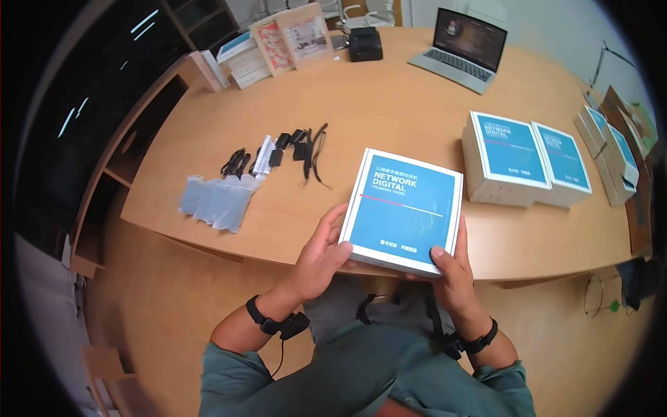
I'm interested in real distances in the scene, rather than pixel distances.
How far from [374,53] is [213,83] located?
837 mm

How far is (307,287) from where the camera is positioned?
294 millimetres

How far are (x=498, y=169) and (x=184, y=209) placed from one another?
2.542 ft

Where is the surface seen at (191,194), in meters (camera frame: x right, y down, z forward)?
(-0.425, -0.046, 0.506)

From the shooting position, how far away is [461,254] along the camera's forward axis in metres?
0.285

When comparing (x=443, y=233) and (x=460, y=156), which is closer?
(x=443, y=233)

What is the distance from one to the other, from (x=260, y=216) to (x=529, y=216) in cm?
64.2

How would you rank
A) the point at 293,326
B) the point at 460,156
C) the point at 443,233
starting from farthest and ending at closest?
the point at 460,156
the point at 293,326
the point at 443,233

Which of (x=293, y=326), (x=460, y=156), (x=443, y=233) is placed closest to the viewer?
(x=443, y=233)

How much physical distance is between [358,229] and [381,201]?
0.056 meters

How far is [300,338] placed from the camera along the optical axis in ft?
1.939

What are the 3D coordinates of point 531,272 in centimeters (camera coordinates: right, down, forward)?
(47.9, 15.4, 35.2)

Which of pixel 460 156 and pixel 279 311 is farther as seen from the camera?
pixel 460 156

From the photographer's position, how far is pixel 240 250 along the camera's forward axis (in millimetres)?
479

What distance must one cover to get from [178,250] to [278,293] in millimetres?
1660

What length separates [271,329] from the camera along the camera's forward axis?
32.5 cm

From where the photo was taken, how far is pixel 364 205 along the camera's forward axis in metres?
0.320

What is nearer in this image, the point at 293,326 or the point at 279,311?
the point at 279,311

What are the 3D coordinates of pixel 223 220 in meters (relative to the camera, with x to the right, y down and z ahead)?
(-0.279, 0.022, 0.460)

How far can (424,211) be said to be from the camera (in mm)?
308

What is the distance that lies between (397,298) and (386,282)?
0.452 feet

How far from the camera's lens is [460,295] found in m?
0.257

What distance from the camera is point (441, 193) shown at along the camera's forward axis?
314 mm
